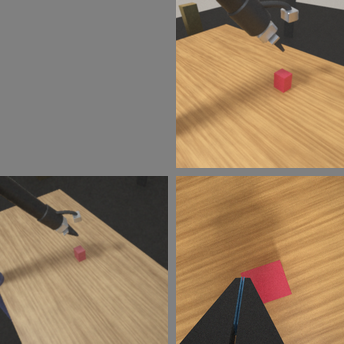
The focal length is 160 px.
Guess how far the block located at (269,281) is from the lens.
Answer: I'd estimate 0.157 m.
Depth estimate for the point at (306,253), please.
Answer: Estimated at 0.215 m.
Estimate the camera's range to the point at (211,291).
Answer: The depth is 0.217 m.
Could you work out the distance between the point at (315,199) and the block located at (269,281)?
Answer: About 0.145 m.
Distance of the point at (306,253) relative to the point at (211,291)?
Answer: Somewhere around 0.142 m.
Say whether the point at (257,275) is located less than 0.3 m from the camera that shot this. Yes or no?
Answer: yes
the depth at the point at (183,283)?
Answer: The camera is 0.220 m from the point at (183,283).
